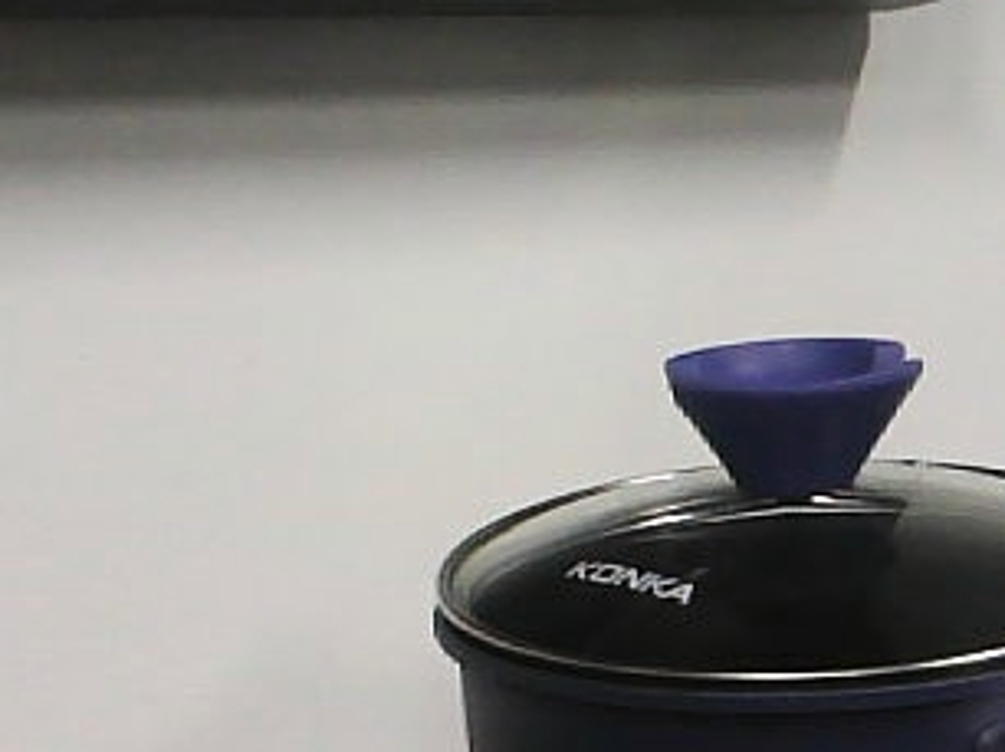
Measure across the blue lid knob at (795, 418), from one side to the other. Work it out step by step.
Real span ≈ 4.3 cm
Opposite edges: (691, 418), (891, 418)
Span in the image = 891 - 691 = 200 px
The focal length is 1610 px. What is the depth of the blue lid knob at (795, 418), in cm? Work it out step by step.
Depth = focal length · real span / span in the image = 1610 · 4.3 / 200 = 34.6 cm
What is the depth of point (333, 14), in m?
0.534
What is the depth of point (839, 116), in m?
0.651
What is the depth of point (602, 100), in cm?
60.5
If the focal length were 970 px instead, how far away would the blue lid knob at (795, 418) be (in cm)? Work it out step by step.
Depth = focal length · real span / span in the image = 970 · 4.3 / 200 = 20.9 cm
